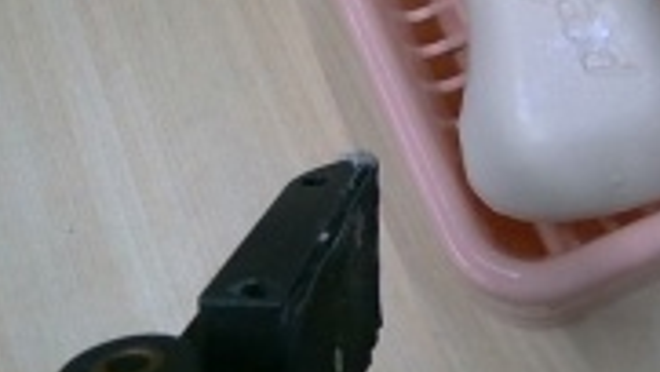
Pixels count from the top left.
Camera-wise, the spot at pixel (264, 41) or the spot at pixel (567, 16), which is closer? spot at pixel (567, 16)
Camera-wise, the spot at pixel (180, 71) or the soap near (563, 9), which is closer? soap near (563, 9)
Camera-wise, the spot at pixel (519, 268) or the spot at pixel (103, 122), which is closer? spot at pixel (519, 268)
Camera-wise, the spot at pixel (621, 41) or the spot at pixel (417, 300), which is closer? spot at pixel (621, 41)
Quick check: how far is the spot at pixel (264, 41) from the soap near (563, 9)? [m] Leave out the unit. 0.091
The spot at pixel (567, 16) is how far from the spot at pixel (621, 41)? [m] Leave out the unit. 0.011
